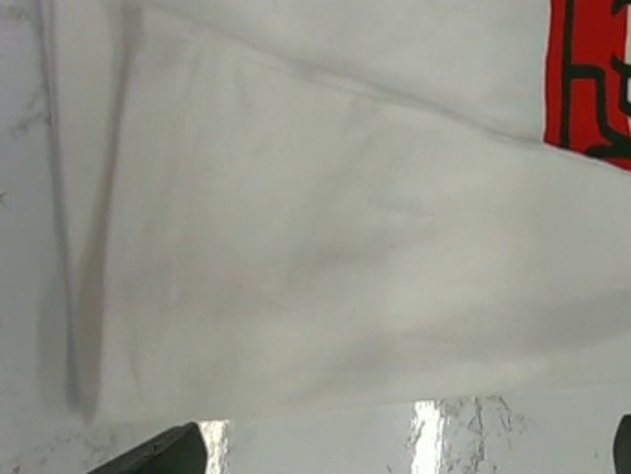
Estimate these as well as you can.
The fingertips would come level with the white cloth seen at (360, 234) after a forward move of 153 millimetres.
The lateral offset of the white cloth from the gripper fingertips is 21 millimetres to the left.
